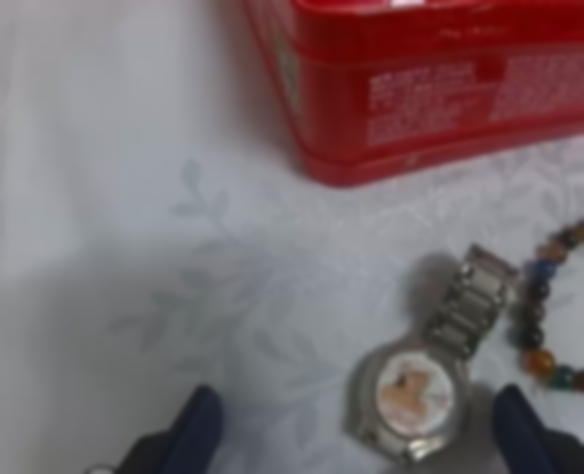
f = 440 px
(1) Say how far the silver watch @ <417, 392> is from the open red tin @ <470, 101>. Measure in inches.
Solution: 3.5
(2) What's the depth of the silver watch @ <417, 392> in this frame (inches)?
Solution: 4.3
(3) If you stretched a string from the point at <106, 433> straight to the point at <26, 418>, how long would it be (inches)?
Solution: 1.4
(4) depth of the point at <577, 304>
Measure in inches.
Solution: 4.6
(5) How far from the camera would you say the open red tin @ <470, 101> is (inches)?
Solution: 4.9
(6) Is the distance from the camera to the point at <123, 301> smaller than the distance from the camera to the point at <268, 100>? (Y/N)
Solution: Y
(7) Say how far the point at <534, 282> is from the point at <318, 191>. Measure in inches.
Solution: 3.1
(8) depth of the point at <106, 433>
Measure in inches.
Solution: 4.6
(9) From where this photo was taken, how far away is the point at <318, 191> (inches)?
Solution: 5.8
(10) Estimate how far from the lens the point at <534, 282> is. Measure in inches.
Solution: 4.8
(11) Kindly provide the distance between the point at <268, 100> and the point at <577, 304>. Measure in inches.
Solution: 5.5
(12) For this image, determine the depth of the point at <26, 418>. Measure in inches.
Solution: 4.8
